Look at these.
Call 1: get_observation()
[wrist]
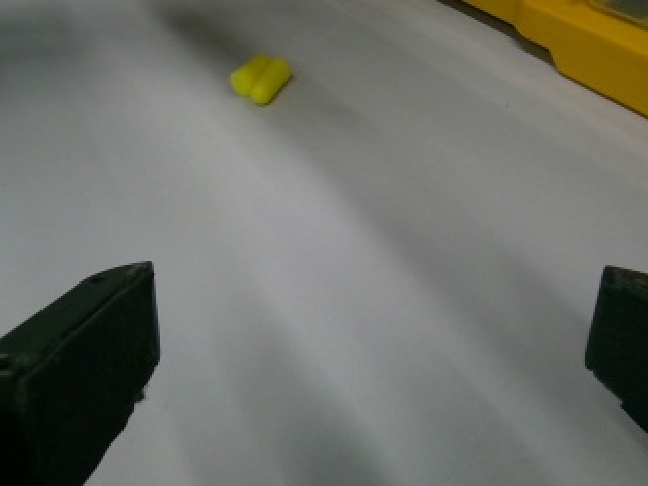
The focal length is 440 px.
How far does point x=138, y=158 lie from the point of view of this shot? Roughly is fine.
201 mm
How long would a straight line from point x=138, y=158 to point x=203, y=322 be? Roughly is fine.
95 mm
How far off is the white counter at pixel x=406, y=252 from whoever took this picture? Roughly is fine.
155 mm
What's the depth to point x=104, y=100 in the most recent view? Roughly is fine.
232 mm
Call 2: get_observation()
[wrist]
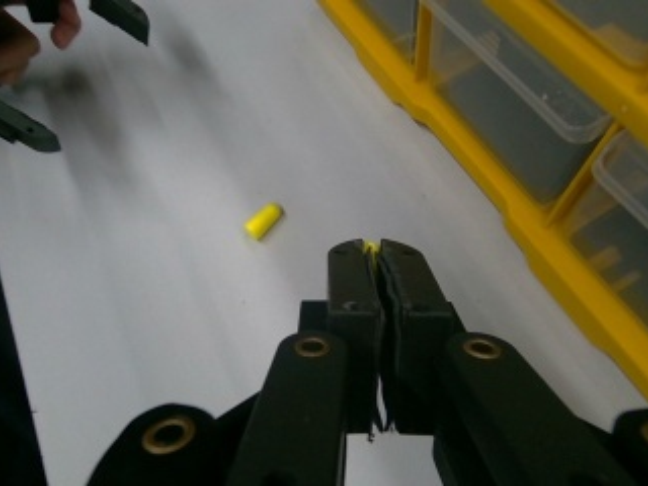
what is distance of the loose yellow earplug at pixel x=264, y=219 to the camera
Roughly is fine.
268 mm
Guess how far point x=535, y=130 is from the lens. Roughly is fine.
200 mm
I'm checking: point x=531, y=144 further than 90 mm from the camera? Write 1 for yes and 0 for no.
1
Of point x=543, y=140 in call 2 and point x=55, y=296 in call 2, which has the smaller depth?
Point x=543, y=140 in call 2
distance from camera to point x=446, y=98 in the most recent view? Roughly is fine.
261 mm
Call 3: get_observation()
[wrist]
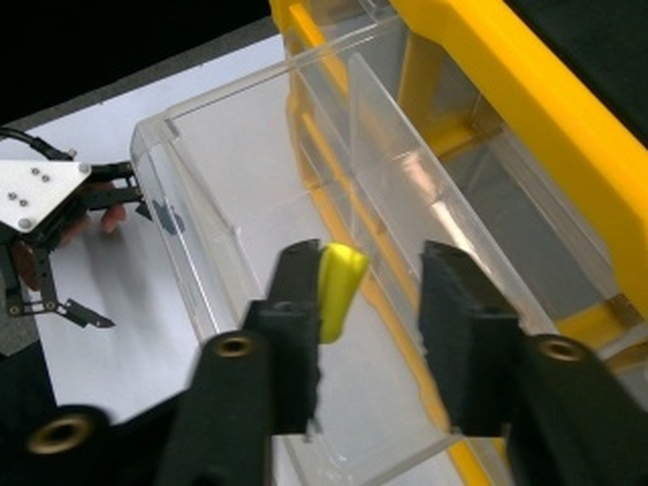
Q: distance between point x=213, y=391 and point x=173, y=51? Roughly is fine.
1283 mm
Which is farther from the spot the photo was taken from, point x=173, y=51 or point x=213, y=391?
Point x=173, y=51
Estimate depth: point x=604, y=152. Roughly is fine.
99 mm
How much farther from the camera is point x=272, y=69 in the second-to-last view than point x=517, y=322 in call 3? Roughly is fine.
256 mm
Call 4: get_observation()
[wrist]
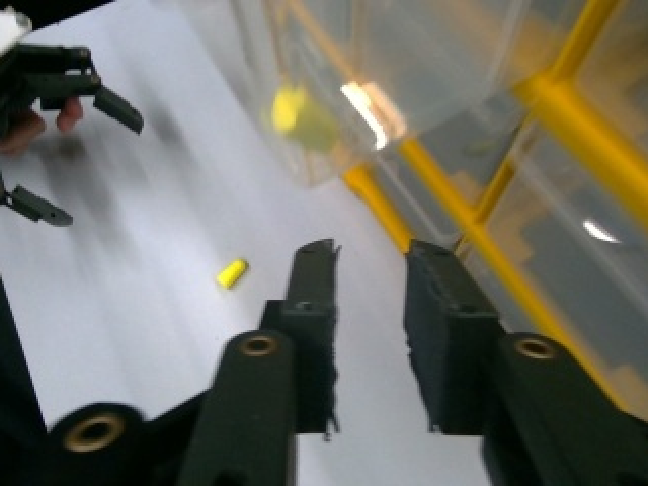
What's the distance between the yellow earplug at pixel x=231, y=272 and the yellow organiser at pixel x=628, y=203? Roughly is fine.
269 mm
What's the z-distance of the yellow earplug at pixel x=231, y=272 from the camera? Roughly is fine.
342 mm
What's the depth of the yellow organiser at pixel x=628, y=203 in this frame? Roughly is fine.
131 mm
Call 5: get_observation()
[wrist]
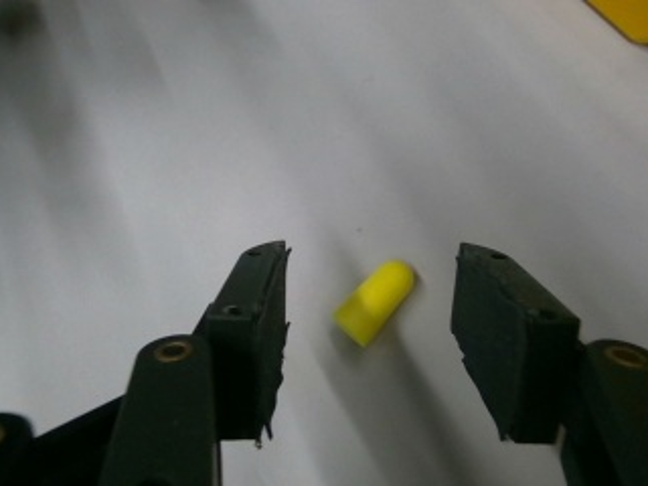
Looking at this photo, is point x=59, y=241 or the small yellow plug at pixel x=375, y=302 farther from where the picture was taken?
Point x=59, y=241
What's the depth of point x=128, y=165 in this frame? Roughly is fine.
163 mm
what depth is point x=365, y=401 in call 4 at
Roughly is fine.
307 mm
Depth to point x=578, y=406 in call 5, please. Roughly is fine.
64 mm
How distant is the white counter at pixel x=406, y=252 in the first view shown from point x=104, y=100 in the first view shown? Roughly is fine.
182 mm
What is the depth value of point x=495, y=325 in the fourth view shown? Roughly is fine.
75 mm
